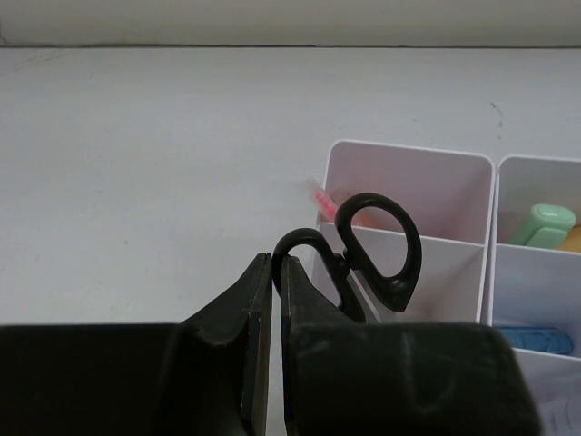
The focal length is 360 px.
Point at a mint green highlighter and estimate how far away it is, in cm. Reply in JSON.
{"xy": [547, 224], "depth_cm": 19.5}
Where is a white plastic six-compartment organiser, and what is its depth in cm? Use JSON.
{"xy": [465, 202], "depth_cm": 22.4}
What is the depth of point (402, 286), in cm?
15.2
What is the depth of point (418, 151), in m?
0.21
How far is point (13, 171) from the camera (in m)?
0.41
